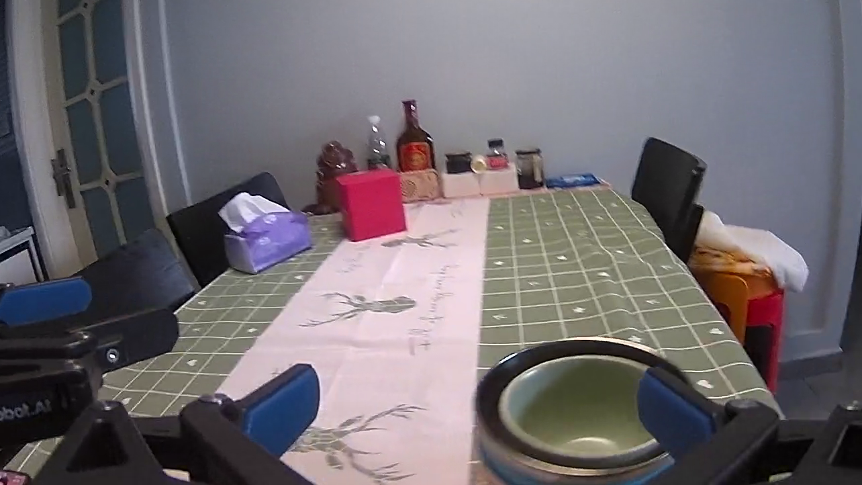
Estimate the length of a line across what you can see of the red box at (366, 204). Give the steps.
True size ≈ 12.2 cm
Edges: (342, 209), (401, 197)
Apparent size = √((401 − 342)² + (209 − 197)²) = 60 px
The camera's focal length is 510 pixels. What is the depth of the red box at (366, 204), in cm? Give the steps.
Distance from the camera = focal length × true size / apparent size = 510 × 12.2 / 60 = 103.7 cm
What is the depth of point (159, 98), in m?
1.323
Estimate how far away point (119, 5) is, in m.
1.340
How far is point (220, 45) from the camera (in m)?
1.270
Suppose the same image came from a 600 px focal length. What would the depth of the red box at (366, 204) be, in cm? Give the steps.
Distance from the camera = focal length × true size / apparent size = 600 × 12.2 / 60 = 122.0 cm
